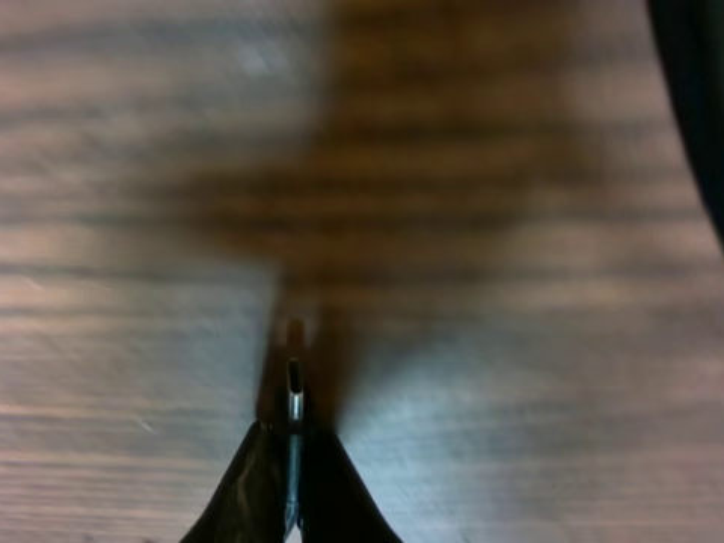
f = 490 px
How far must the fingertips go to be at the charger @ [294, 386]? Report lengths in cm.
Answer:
Approximately 1.4 cm
